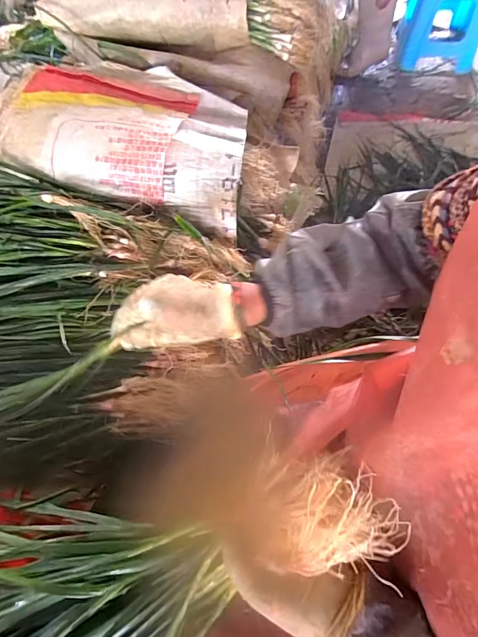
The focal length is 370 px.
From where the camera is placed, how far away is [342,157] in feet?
4.240

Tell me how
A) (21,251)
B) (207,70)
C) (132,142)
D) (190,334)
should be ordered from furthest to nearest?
(207,70), (132,142), (21,251), (190,334)

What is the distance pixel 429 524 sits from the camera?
0.900 feet

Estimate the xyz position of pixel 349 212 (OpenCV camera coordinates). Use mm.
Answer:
(314, -305, 1102)

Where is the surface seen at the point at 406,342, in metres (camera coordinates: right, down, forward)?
(0.208, 0.031, 0.481)

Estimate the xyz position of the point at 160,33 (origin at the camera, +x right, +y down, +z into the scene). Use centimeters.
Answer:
(-17.0, -60.9, 80.1)

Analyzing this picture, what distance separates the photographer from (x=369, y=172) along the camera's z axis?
3.984 ft

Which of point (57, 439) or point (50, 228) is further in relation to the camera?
point (50, 228)

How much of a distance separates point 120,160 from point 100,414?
0.376m

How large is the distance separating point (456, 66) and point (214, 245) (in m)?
1.697

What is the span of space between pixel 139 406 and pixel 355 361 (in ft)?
0.942

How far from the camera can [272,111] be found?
815mm

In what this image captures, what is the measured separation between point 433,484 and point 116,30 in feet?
3.240

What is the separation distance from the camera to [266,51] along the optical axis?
836 millimetres

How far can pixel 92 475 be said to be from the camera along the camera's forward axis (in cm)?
46.8

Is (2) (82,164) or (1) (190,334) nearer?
(1) (190,334)

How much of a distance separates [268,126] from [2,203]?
1.797ft

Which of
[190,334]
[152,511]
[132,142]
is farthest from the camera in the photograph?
[132,142]

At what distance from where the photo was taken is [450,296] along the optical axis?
0.808 feet

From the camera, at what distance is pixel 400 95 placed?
1533 mm

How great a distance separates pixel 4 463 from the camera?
0.451 m

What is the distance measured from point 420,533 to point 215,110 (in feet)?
2.266
